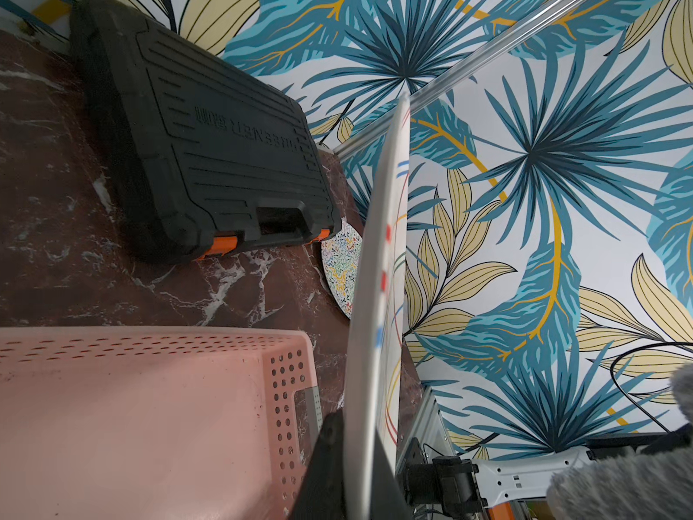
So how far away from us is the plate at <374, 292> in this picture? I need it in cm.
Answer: 8 cm.
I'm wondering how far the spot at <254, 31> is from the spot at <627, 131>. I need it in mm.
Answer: 759 mm.
